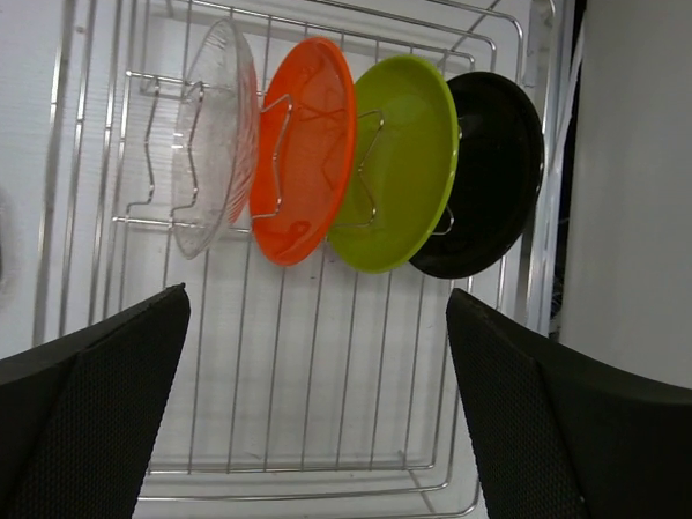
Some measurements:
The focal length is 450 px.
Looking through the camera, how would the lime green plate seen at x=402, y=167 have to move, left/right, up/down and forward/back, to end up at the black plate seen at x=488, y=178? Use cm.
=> right: 5.8, down: 0.7 and forward: 0.3
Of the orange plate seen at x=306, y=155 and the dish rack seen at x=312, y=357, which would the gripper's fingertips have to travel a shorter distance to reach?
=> orange plate
